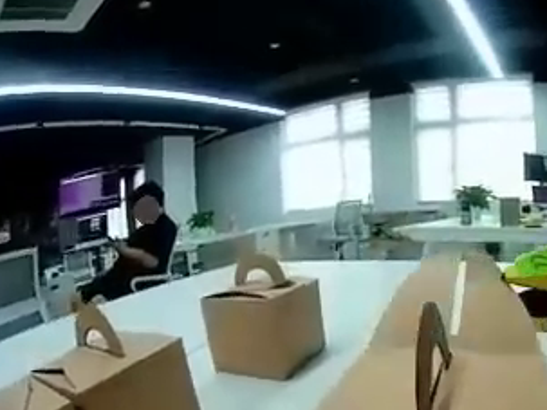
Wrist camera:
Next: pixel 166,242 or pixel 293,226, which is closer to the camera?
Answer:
pixel 166,242
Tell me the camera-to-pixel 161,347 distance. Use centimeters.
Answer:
24 centimetres
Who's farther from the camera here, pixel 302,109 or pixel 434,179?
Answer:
pixel 302,109
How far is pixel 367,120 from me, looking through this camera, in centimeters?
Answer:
518 centimetres
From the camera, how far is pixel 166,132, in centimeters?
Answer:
622 centimetres
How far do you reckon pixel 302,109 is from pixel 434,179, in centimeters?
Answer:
237 centimetres
